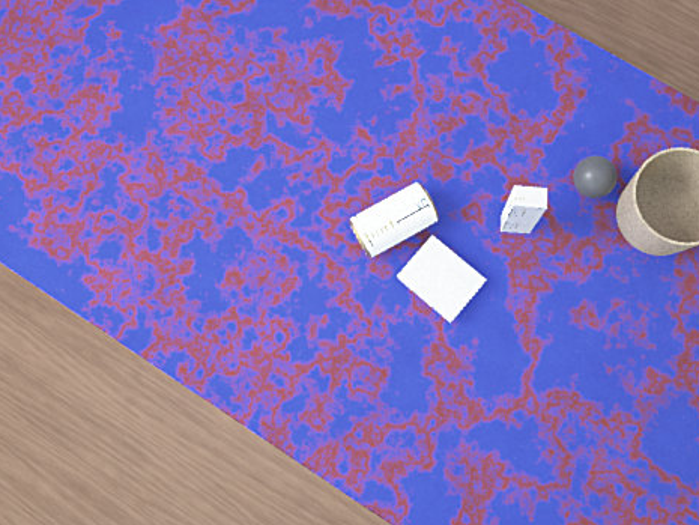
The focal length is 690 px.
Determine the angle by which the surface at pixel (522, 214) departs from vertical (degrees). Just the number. 0
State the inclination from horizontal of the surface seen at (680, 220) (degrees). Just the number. 0
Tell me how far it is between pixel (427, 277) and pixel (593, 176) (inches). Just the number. 11
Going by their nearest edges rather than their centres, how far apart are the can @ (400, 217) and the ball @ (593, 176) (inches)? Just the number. 8
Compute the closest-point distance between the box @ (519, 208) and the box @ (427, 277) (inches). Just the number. 3
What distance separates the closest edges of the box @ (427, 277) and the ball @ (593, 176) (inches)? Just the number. 8
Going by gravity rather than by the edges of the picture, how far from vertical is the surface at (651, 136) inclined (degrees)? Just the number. 90
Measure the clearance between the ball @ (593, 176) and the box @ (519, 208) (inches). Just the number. 3
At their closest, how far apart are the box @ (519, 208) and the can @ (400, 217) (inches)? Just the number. 4
